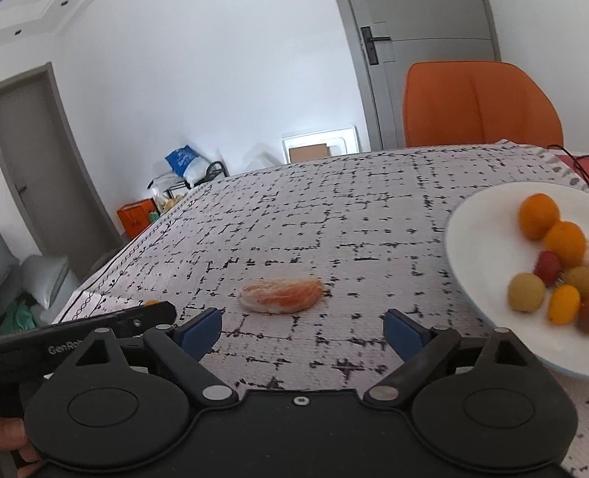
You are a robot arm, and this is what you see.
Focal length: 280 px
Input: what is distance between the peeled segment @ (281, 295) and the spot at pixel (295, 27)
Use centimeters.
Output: 164.8 centimeters
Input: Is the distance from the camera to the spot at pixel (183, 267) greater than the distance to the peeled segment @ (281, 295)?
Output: yes
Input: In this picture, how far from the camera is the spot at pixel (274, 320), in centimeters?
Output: 20.3 centimeters
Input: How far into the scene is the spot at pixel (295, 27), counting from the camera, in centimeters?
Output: 128.0 centimeters
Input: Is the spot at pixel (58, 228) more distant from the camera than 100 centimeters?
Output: yes
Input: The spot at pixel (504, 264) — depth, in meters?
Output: 0.168 meters
